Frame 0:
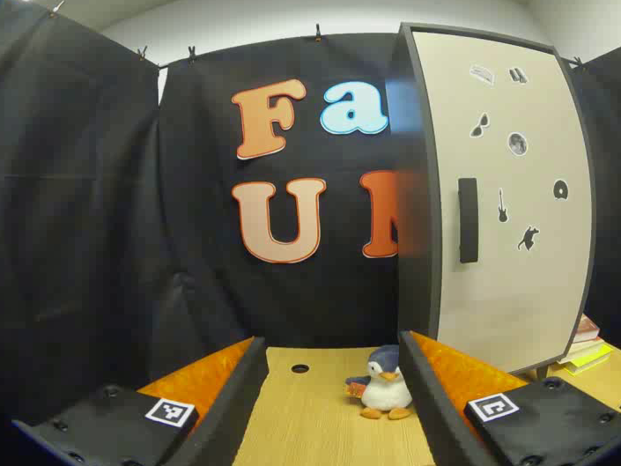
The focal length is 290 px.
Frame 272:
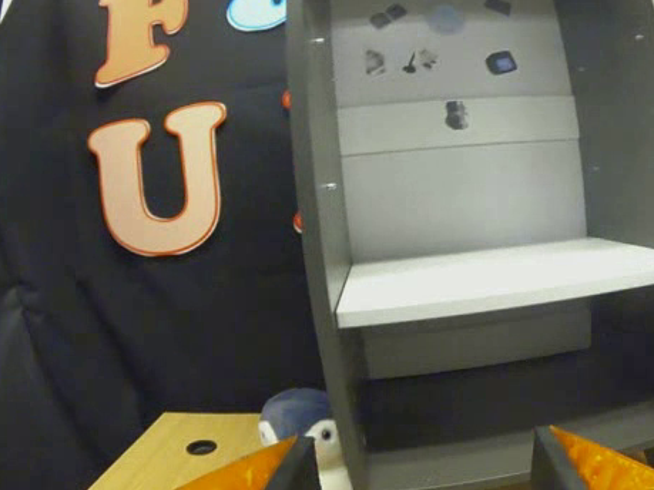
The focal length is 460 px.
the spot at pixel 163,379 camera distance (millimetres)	917
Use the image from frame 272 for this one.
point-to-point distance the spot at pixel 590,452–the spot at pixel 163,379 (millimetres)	957
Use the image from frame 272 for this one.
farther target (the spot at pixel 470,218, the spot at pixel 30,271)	spot at pixel 30,271
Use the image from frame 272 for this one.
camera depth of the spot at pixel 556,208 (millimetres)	608
